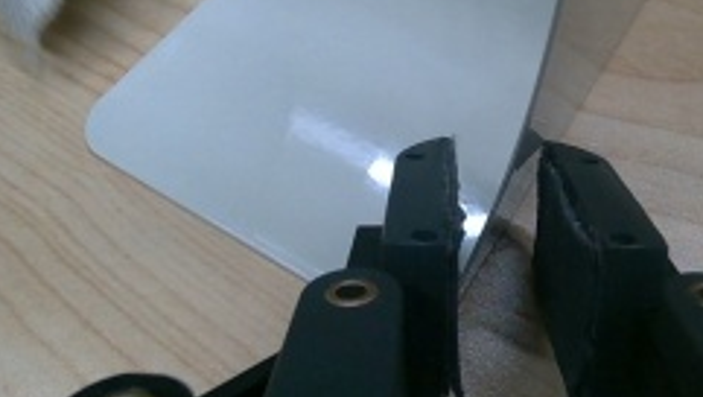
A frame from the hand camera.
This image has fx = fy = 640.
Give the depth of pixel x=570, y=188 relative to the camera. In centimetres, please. approximately 8.1 centimetres
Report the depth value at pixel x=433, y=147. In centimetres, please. approximately 9.6 centimetres
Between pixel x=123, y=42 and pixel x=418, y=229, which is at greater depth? pixel x=123, y=42
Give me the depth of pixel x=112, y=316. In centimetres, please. approximately 11.6 centimetres
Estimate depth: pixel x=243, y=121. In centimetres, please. approximately 13.2 centimetres
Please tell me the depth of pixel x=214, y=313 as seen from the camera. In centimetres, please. approximately 11.3 centimetres
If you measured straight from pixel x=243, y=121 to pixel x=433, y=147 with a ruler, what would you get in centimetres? approximately 5.1 centimetres
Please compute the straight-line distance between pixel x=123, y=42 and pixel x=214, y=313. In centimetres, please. approximately 6.9 centimetres
